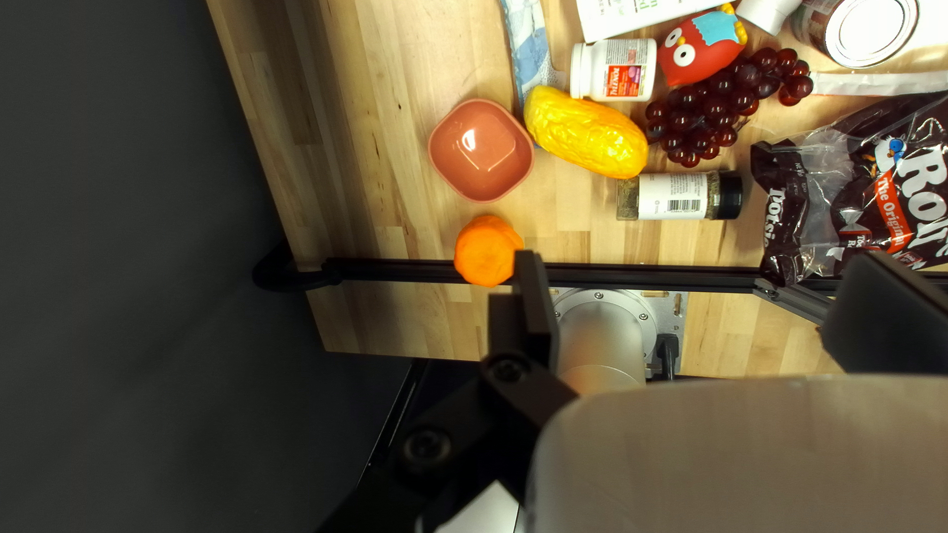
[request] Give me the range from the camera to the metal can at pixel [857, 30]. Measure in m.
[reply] Approximately 0.342 meters.
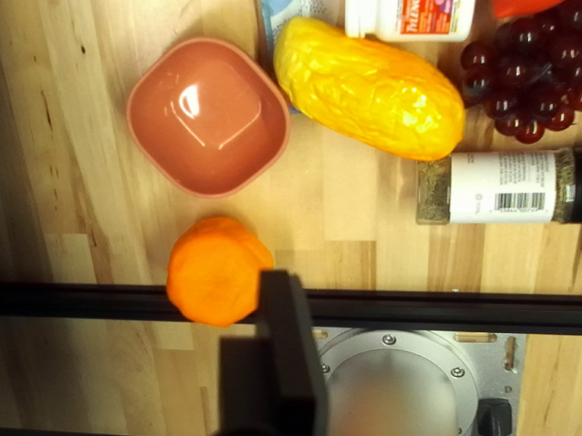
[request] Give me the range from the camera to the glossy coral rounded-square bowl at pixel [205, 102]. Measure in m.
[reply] Approximately 0.514 meters.
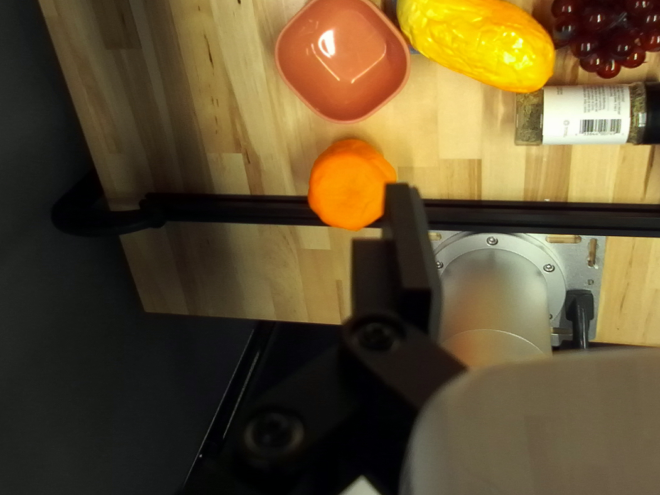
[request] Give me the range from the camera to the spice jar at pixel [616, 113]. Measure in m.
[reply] Approximately 0.462 meters.
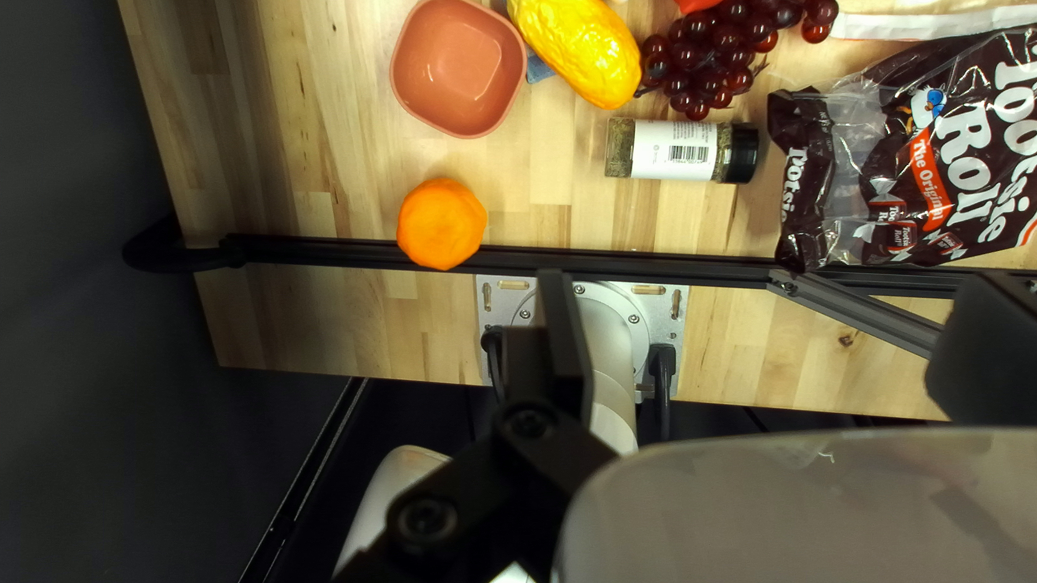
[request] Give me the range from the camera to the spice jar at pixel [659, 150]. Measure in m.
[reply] Approximately 0.473 meters.
